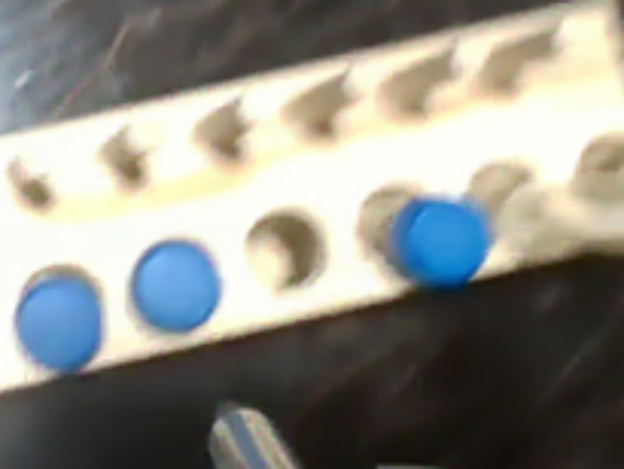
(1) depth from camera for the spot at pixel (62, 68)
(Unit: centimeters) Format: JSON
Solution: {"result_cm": 41.1}
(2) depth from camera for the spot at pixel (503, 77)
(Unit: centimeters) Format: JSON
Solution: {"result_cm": 42.7}
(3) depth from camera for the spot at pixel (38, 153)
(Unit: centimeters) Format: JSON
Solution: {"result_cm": 39.9}
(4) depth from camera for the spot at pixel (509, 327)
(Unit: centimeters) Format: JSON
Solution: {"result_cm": 44.8}
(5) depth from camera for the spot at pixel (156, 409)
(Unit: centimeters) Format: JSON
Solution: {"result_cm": 41.9}
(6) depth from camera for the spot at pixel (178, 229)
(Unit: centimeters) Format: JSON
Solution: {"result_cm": 33.7}
